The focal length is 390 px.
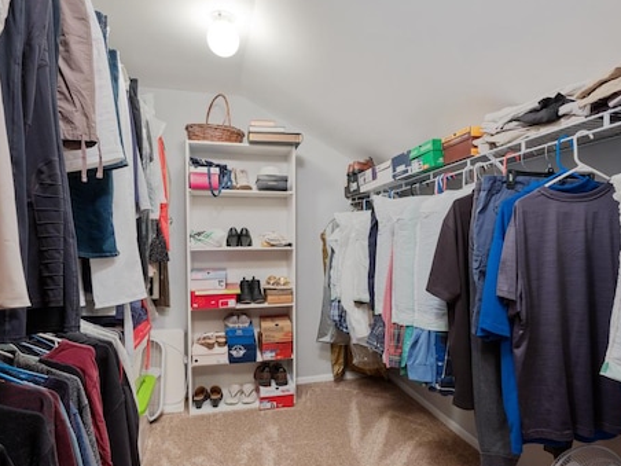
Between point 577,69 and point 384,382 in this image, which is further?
point 384,382

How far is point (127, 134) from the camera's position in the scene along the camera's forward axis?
4.15ft

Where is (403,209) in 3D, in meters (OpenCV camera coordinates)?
(0.42, -0.10, 1.75)

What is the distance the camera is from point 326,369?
310cm

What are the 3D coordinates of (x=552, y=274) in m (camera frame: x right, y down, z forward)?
(0.70, 0.12, 1.09)

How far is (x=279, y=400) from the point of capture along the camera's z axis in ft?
8.65

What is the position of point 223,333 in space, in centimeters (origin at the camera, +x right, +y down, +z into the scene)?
(-63, 74, 283)

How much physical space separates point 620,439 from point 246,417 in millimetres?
2003

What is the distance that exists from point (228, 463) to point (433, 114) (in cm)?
206

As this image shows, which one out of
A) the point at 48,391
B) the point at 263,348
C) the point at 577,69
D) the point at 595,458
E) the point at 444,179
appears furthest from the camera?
the point at 263,348

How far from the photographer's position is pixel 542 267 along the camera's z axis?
43.5 inches

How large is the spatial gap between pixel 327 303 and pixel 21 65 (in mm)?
2337

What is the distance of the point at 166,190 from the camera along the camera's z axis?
250 centimetres

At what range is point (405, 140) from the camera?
2361mm

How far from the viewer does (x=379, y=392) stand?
2.83m

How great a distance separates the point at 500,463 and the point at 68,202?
4.61 ft

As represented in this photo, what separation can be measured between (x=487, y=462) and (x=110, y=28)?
2.52 metres

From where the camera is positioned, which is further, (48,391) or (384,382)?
(384,382)

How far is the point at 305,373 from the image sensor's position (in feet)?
10.0

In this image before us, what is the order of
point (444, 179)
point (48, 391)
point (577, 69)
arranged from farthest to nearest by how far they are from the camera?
1. point (444, 179)
2. point (577, 69)
3. point (48, 391)

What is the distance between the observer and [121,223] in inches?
47.6

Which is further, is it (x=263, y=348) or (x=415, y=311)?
(x=263, y=348)

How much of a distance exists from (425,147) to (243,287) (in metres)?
1.54
